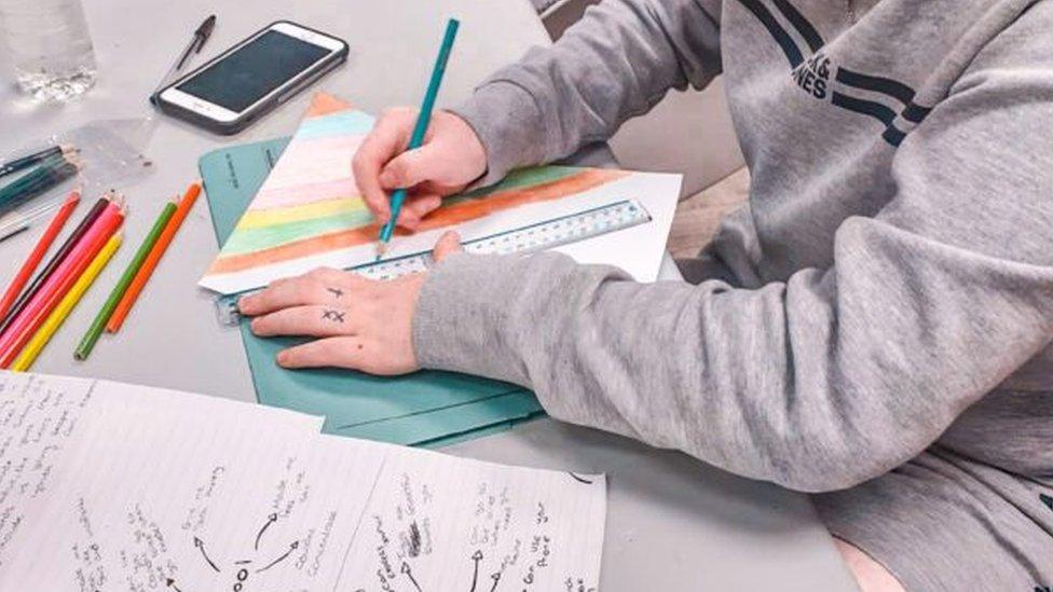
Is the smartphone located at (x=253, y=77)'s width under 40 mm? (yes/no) No
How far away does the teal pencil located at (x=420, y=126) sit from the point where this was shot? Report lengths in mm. 1101
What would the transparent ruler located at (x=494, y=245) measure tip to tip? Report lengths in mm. 290
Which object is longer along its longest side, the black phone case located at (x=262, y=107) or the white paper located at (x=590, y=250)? white paper
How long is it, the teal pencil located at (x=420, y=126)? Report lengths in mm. 174
